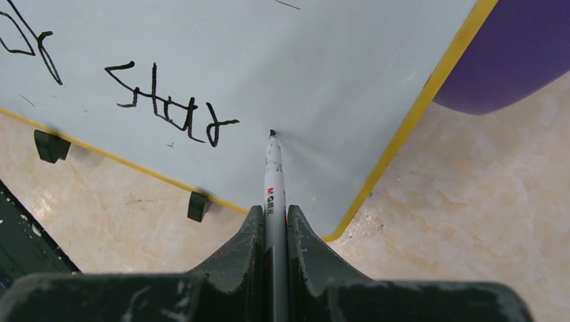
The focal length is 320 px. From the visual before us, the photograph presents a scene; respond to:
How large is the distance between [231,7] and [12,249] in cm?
34.3

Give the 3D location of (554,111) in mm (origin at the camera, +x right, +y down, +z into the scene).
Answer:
(221, -41, 259)

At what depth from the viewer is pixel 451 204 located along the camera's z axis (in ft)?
0.89

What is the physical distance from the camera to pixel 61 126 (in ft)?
0.87

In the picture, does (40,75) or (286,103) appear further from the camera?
(40,75)

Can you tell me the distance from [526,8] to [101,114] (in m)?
0.26

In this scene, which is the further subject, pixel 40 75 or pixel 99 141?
pixel 99 141

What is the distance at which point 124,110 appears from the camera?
0.725ft

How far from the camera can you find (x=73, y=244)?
0.31m

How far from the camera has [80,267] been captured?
31.2cm

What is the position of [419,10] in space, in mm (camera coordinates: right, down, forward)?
(49, -55, 116)

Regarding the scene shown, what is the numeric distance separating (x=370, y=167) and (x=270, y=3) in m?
0.10

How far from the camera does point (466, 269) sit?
10.65 inches

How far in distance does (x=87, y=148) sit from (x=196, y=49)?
177 millimetres

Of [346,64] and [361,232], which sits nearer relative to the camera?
[346,64]

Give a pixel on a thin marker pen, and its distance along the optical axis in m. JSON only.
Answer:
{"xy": [273, 173], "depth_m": 0.156}

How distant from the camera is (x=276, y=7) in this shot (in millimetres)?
134

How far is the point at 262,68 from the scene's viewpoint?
6.20 inches
